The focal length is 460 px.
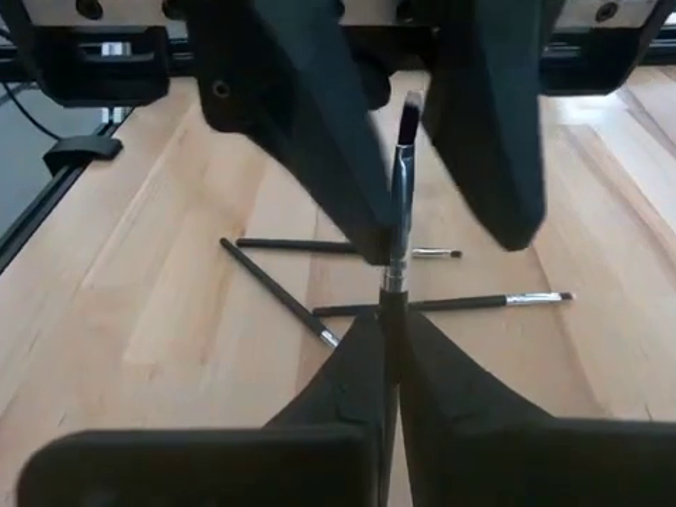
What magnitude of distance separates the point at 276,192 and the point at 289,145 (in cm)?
23.6

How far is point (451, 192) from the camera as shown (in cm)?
32.6

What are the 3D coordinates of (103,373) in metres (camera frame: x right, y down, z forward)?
(-0.117, 0.060, 0.227)

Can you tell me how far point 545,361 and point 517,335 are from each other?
18mm

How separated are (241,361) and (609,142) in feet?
1.100

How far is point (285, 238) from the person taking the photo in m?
0.296

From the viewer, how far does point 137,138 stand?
403 mm

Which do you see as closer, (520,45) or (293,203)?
(520,45)

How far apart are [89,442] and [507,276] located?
25.8 cm

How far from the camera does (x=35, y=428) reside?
20.7 cm

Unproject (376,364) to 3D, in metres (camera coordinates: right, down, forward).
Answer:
(0.007, 0.019, 0.077)

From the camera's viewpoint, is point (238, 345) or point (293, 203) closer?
point (238, 345)

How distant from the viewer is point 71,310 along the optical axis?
259 millimetres

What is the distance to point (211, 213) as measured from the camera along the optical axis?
1.048 ft

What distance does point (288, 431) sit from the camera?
35mm

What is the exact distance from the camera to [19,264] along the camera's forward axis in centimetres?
29.0

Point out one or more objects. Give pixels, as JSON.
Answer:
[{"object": "thin dark-handled makeup brush", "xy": [397, 197]}]

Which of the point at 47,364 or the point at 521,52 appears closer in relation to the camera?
the point at 521,52
